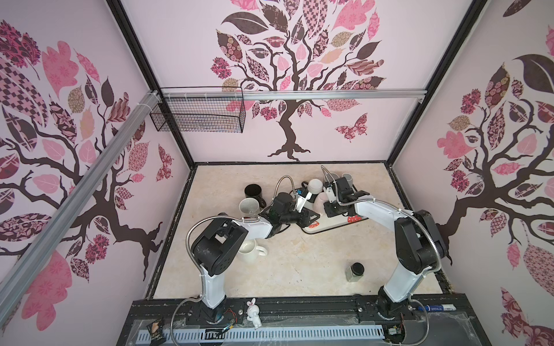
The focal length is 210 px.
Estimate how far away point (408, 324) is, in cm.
73.6
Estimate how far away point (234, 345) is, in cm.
70.2
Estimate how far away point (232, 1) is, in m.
0.697
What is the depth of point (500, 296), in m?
0.661
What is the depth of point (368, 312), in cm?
74.7
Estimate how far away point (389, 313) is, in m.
0.683
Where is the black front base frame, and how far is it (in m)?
(427, 319), 0.730 m
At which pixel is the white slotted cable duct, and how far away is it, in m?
(372, 332), 0.721 m
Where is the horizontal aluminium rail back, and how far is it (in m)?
(283, 94), 0.945 m
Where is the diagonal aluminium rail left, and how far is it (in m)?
(152, 99), 0.845 m
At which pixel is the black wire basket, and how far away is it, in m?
(188, 109), 0.962 m
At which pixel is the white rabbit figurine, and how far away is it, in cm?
(253, 309), 73.6 cm
